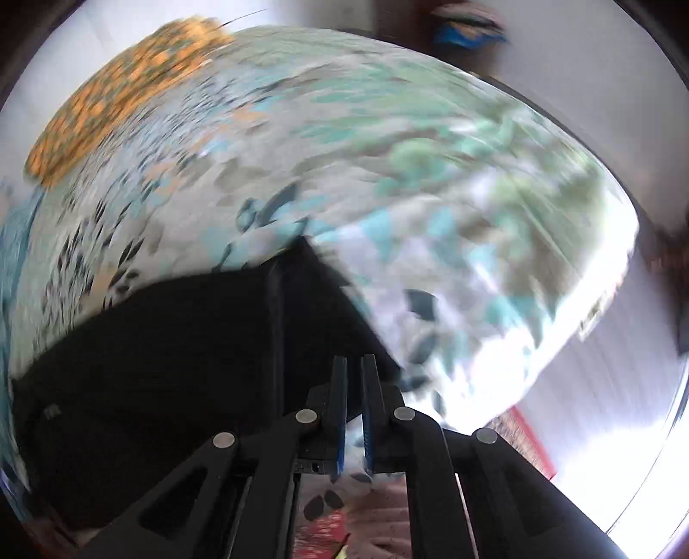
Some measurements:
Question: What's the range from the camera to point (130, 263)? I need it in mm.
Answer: 235 millimetres

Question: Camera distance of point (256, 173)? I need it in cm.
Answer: 24.8 centimetres

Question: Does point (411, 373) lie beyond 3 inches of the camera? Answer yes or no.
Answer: yes

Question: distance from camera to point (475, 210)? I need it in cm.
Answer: 19.0 centimetres

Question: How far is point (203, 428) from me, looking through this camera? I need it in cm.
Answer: 14.8 centimetres

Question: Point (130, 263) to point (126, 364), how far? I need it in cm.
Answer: 13.5 centimetres

